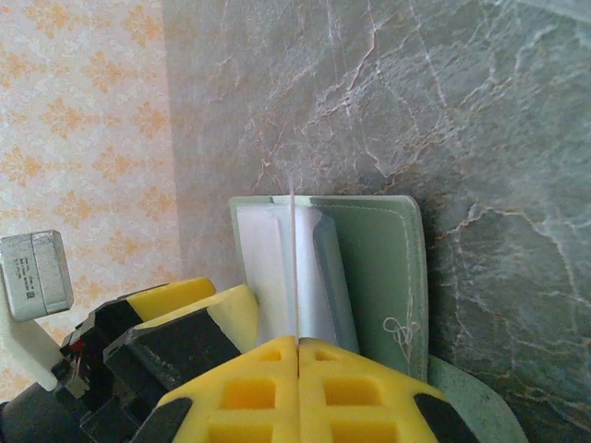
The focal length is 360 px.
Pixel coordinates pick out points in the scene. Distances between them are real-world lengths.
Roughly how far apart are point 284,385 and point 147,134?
0.611 meters

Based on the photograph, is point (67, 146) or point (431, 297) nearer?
point (431, 297)

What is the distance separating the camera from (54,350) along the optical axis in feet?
0.620

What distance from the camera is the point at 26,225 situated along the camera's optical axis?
1.819 ft

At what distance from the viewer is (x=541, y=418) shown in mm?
69

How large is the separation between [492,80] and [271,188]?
0.132m

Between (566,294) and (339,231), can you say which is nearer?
(566,294)

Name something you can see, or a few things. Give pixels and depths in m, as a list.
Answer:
- card holder [374,268]: 0.103 m

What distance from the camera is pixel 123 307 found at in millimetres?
253

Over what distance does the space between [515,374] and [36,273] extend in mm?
204

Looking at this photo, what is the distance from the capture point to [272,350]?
0.271 feet

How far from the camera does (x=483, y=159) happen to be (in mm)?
75

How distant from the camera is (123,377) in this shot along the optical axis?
0.500 feet

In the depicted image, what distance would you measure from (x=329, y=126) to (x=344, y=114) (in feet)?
0.037

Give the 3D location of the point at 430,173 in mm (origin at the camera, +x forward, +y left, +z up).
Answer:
(88, -32, 11)

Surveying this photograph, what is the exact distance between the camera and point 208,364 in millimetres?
164

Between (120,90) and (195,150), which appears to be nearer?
(195,150)

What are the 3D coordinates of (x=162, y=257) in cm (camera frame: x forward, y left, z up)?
(64.9, 24.5, -6.9)
